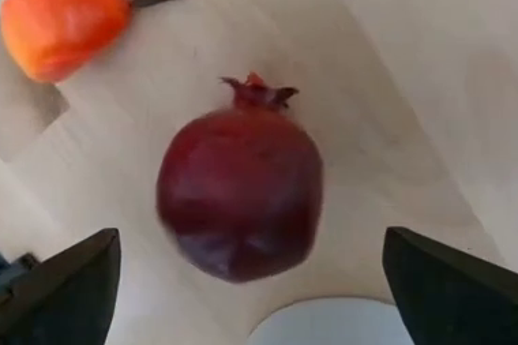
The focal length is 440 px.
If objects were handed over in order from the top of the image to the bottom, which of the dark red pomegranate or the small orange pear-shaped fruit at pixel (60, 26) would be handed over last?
the dark red pomegranate
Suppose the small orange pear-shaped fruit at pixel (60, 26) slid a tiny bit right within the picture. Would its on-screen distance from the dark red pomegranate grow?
no
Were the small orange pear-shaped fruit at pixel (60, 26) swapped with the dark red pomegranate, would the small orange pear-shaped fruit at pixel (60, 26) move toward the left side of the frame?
no
